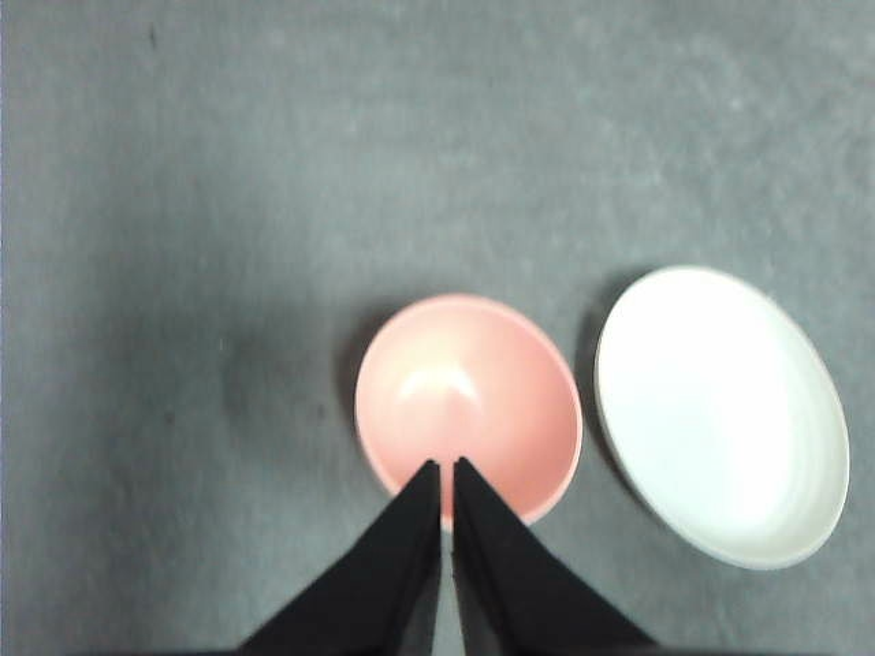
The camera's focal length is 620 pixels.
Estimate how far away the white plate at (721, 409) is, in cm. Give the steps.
True span ≈ 20.2 cm
Edge pixels: (634, 283), (813, 551)
Span in the image = √((813 - 634)² + (551 - 283)²) = 322 px
Depth = focal length × true span / span in the image = 620 × 20.2 / 322 = 38.9 cm
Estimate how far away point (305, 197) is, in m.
0.382
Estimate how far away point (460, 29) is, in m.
0.489
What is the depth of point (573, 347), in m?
0.414
